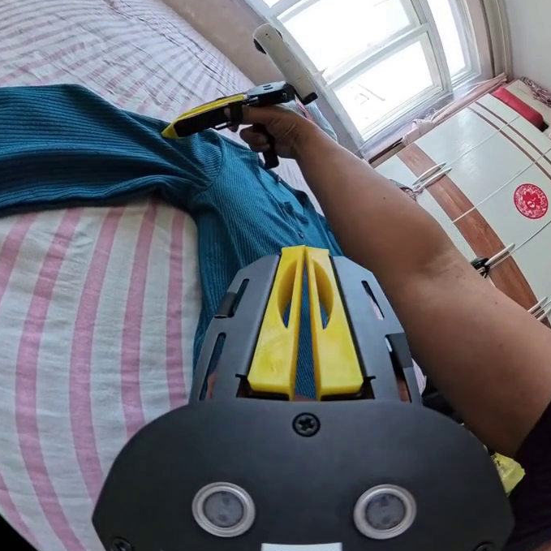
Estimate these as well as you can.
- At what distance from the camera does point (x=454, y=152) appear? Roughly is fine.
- 1.89 m
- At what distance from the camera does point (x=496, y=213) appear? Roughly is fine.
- 1.52 m
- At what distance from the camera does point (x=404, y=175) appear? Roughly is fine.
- 2.30 m
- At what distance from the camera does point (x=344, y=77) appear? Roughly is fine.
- 2.03 m
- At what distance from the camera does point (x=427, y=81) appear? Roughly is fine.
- 2.07 m
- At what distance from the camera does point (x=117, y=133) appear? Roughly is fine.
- 0.25 m
